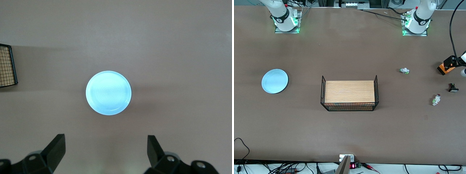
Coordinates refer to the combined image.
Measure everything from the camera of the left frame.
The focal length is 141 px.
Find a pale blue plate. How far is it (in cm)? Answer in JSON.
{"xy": [108, 92], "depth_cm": 58.6}
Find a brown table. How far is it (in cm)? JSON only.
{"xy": [174, 43], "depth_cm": 54.9}
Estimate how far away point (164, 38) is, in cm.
54.6
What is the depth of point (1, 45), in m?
0.52
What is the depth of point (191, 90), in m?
0.58
